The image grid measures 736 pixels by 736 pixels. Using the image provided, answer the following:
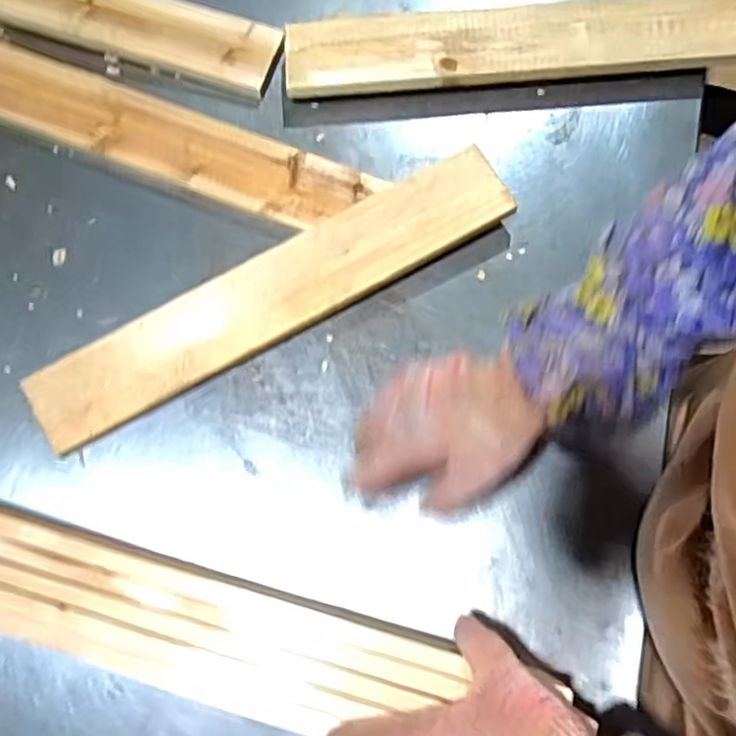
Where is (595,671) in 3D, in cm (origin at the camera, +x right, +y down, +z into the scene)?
(17.8, 23.7, 48.9)

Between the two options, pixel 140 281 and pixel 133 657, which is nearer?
pixel 133 657

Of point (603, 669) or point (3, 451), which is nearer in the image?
point (603, 669)

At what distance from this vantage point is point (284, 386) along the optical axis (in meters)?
0.57

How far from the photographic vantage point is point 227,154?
2.036 ft

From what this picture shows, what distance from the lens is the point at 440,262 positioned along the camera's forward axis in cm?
59.5

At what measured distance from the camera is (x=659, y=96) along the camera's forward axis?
64.7 cm

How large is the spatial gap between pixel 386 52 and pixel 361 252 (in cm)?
23.0

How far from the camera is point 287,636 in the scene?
1.411 feet

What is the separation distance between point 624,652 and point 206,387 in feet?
1.35

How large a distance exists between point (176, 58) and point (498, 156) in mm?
351

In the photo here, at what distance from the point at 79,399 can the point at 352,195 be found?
0.31 meters

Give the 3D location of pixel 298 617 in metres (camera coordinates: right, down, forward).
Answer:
(-0.048, 0.174, 0.434)

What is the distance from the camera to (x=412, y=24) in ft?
2.12

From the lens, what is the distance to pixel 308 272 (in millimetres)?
574

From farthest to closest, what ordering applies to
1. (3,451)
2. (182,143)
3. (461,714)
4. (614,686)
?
(182,143), (3,451), (614,686), (461,714)

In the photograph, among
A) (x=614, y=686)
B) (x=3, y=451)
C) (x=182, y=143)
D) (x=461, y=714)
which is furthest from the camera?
(x=182, y=143)

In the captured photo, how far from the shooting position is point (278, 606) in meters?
0.44

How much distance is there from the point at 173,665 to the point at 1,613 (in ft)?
0.42

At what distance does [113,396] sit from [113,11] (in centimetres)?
42.5

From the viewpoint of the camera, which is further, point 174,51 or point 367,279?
point 174,51

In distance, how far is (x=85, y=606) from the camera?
438 millimetres

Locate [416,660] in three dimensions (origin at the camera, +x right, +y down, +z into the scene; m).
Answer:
(0.033, 0.198, 0.424)
